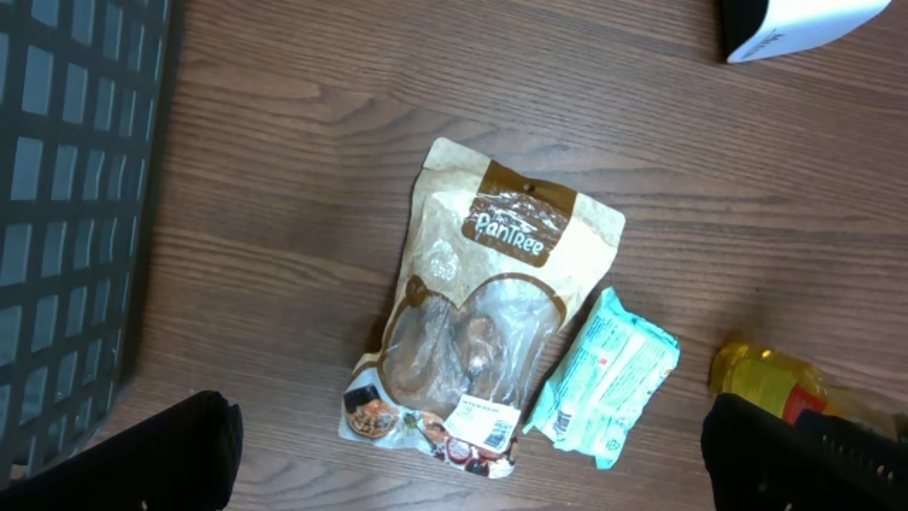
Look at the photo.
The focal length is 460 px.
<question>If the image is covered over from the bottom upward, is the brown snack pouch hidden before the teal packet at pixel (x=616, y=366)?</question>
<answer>no</answer>
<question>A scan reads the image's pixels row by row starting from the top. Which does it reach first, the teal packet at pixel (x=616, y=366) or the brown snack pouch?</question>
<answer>the brown snack pouch</answer>
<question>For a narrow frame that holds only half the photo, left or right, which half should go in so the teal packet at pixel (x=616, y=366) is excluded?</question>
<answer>left</answer>
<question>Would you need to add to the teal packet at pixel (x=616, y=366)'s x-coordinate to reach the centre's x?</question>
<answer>no</answer>
